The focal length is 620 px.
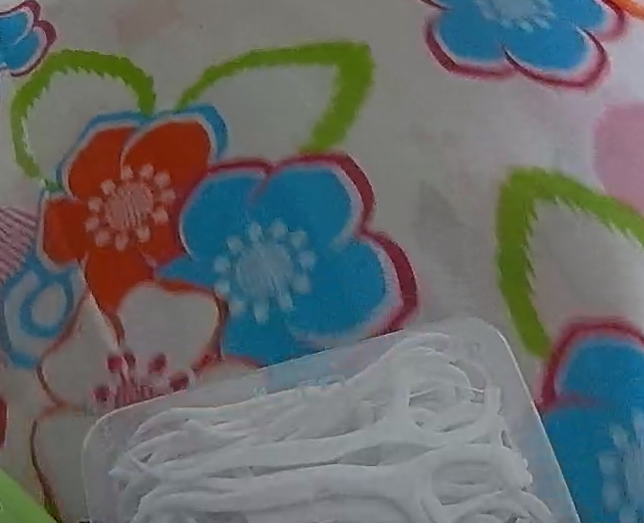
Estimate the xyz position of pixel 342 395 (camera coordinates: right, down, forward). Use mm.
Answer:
(4, 26, 116)

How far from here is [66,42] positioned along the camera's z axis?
225 mm

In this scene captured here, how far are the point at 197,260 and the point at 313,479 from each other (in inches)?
3.19

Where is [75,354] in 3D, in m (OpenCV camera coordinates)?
(-0.067, 0.023, 0.157)

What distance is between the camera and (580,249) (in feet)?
0.528

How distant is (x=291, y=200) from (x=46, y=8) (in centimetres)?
16.6

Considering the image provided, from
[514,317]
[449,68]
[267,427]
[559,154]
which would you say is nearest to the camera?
[267,427]

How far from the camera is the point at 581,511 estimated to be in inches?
4.98

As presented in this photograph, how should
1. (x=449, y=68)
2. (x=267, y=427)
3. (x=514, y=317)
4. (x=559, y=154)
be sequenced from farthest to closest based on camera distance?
(x=449, y=68)
(x=559, y=154)
(x=514, y=317)
(x=267, y=427)

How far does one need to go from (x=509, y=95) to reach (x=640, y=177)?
50mm

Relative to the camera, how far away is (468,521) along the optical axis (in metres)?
0.100

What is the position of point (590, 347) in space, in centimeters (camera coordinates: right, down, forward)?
(6.9, 2.0, 14.7)

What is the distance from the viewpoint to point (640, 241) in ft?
0.529

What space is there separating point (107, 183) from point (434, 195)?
0.100 meters

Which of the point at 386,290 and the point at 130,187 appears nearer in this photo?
the point at 386,290

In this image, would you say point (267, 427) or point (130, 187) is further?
point (130, 187)

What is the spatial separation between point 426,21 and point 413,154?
66 mm

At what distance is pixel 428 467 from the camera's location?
10.6cm

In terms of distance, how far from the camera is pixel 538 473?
0.103 meters

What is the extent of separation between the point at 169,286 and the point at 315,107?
0.074 metres

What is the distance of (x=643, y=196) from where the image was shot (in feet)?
0.554

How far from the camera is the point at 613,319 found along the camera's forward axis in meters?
0.150
